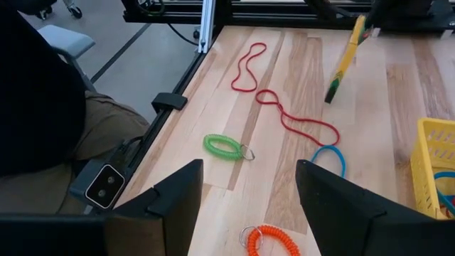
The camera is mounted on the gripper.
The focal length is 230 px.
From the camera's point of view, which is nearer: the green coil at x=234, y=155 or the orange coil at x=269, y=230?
The orange coil.
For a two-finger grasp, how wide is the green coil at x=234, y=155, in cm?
3.0cm.
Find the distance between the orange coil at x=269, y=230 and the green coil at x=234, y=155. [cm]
10.2cm.
